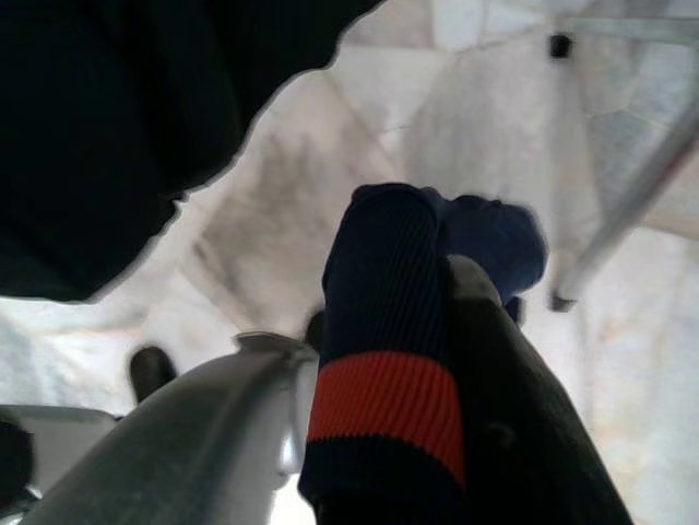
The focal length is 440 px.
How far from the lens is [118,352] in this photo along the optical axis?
68.8cm

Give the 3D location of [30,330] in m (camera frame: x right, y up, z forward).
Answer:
(-0.510, -0.117, 0.701)

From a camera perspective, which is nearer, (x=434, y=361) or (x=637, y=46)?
(x=434, y=361)

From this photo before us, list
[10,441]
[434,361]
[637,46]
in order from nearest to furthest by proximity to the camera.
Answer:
[434,361]
[10,441]
[637,46]

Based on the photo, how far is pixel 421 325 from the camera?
6.5cm

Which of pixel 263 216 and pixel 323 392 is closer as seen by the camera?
pixel 323 392

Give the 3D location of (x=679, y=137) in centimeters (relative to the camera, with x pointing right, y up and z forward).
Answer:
(28.5, 10.4, 38.2)

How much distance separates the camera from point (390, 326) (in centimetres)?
6.5

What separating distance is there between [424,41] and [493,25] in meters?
0.10

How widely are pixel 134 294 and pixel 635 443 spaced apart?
77.6 centimetres

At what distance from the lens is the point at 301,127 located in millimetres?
668

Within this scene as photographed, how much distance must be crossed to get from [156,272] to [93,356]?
168 mm

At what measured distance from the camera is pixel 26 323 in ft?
2.30

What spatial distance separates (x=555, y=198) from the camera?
64.1 centimetres

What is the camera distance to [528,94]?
25.37 inches

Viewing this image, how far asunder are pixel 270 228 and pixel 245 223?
1.55 inches

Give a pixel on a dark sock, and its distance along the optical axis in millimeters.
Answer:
[388,360], 62 millimeters

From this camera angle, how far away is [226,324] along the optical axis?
2.214 feet
